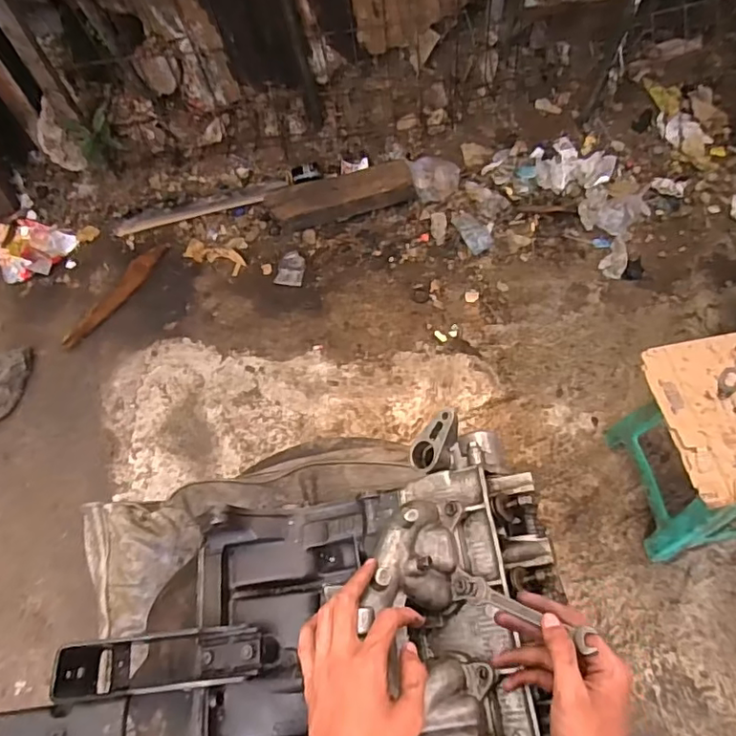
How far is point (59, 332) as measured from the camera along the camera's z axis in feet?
5.254

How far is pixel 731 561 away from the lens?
4.045ft

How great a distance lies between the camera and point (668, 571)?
124.4cm

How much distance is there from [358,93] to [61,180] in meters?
0.987

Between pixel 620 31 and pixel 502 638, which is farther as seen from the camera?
pixel 620 31

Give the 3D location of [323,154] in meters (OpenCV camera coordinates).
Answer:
(-0.138, -0.663, 1.706)

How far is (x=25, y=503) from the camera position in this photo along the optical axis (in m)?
1.358

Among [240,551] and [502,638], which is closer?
[502,638]

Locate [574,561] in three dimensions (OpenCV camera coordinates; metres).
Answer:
(0.483, 0.452, 1.283)

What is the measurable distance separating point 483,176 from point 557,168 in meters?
0.226

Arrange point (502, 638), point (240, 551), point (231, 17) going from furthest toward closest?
1. point (231, 17)
2. point (240, 551)
3. point (502, 638)

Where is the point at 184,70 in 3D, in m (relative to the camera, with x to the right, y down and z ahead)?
(-0.507, -0.824, 1.521)

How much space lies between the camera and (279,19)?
1335 mm

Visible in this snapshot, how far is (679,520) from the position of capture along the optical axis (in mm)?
1146

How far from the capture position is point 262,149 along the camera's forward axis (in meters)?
1.693

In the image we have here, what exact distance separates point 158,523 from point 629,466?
1.098 m

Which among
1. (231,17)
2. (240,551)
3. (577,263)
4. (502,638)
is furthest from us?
(577,263)

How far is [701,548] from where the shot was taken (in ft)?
4.108

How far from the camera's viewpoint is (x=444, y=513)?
1.784 feet

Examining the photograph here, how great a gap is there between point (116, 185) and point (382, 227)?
83.3 cm

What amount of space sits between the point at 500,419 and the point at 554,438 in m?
0.143

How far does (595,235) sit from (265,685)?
4.831ft

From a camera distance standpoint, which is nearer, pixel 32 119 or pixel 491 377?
pixel 491 377
